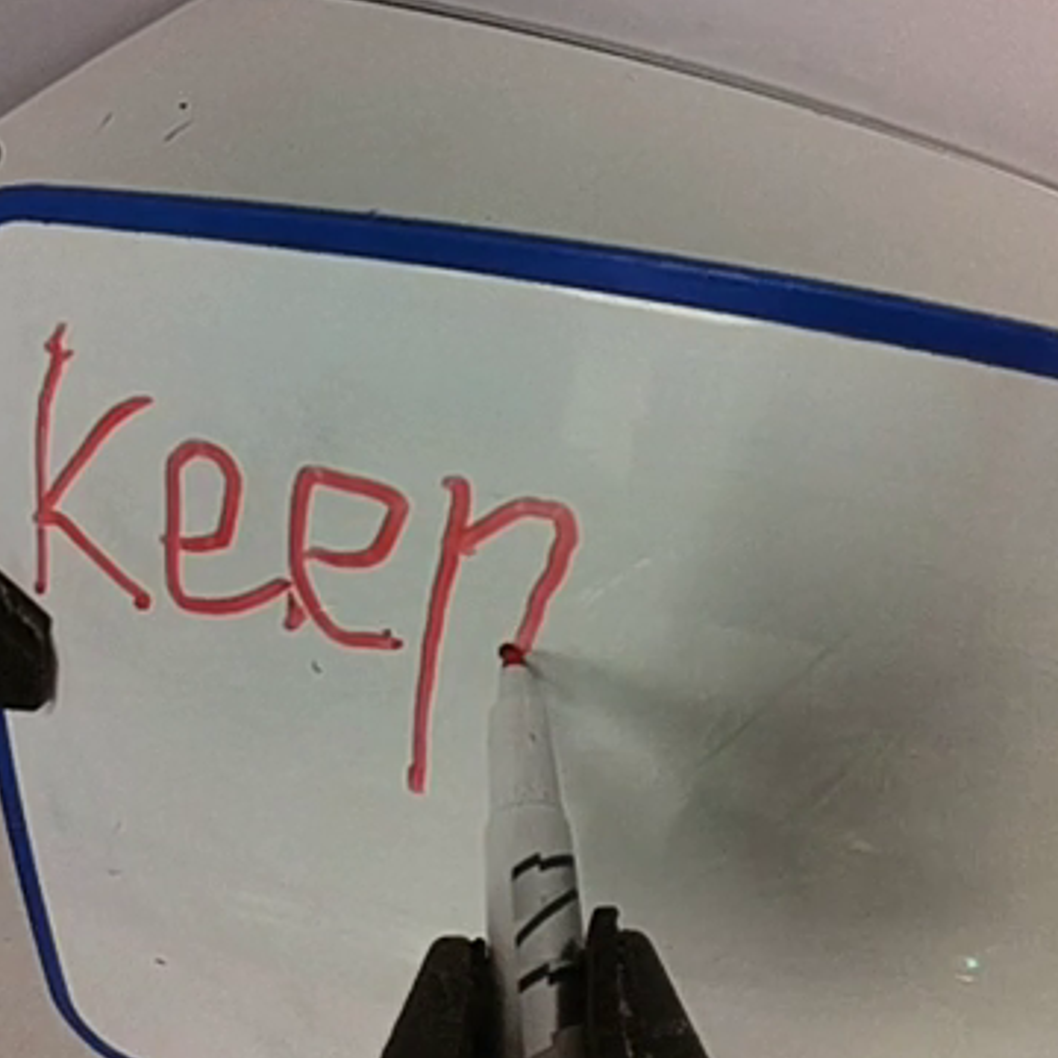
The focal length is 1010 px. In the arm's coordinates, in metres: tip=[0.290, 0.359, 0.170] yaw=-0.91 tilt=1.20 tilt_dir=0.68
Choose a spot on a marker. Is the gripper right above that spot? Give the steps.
Marker: at (533, 909)
Spot straight below the gripper: (557, 977)
Error right in the picture ≈ -0.002 m
Error up in the picture ≈ 0.005 m
Picture right, in the arm's axes = (cos(yaw), sin(yaw)) = (cos(-0.91), sin(-0.91)) = (0.614, -0.790)
Picture up, in the arm's axes = (-sin(yaw), cos(yaw)) = (0.790, 0.614)
Move = error right × picture right + error up × picture up = -0.002 × (0.614, -0.790) + 0.005 × (0.790, 0.614) = (0.003, 0.005) m
New position = tip + move = (0.290, 0.359) + (0.003, 0.005) = (0.293, 0.364) m
Length of the move = √(0.003² + 0.005²) = 0.006 m
Lined up (within 0.02 m)? 0.006 < 0.02, so yes
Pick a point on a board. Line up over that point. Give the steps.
Board: at (1015, 674)
Spot straight below the gripper: (557, 977)
Error right in the picture ≈ 0.062 m
Error up in the picture ≈ 0.038 m
Picture right, in the arm's axes = (cos(yaw), sin(yaw)) = (cos(-0.91), sin(-0.91)) = (0.614, -0.790)
Picture up, in the arm's axes = (-sin(yaw), cos(yaw)) = (0.790, 0.614)
Move = error right × picture right + error up × picture up = 0.062 × (0.614, -0.790) + 0.038 × (0.790, 0.614) = (0.068, -0.026) m
New position = tip + move = (0.290, 0.359) + (0.068, -0.026) = (0.358, 0.333) m
Length of the move = √(0.068² + (-0.026)²) = 0.073 m
Lined up to begin with (within 0.02 m)? 0.073 ≥ 0.02, so no
